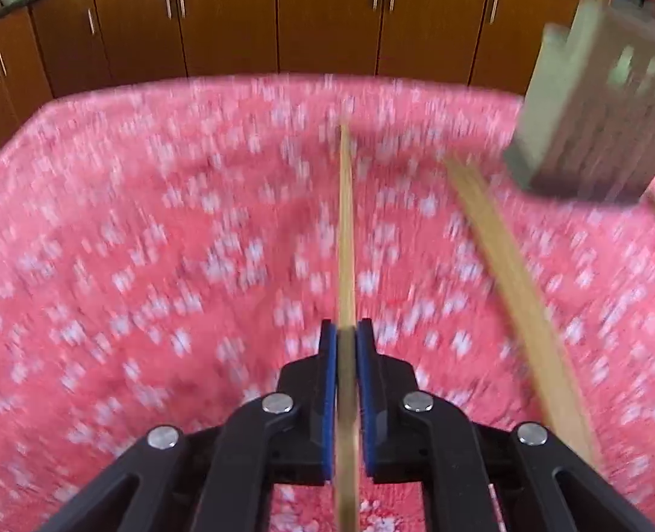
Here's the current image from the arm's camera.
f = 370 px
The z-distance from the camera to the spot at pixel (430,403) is 7.4cm.
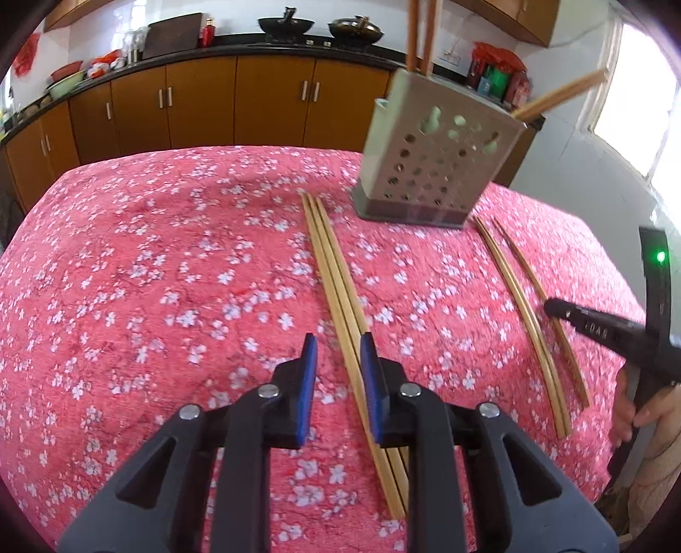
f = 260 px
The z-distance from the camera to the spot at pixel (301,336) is 15.5cm.
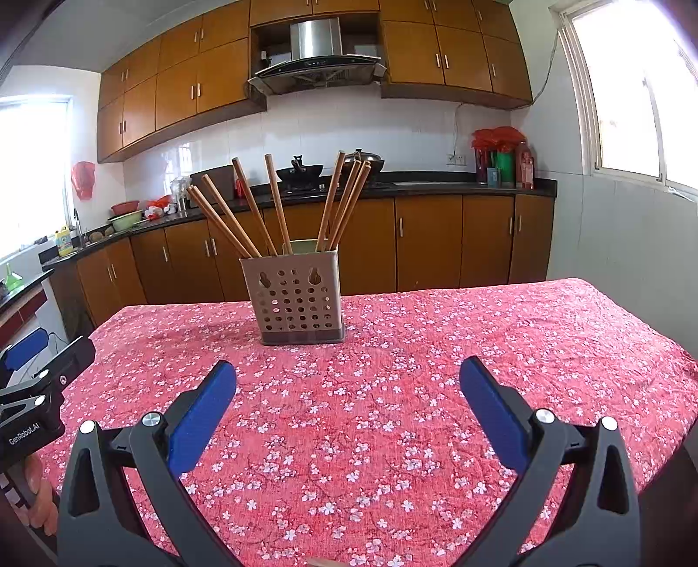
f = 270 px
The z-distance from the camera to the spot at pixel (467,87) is 132.5cm.
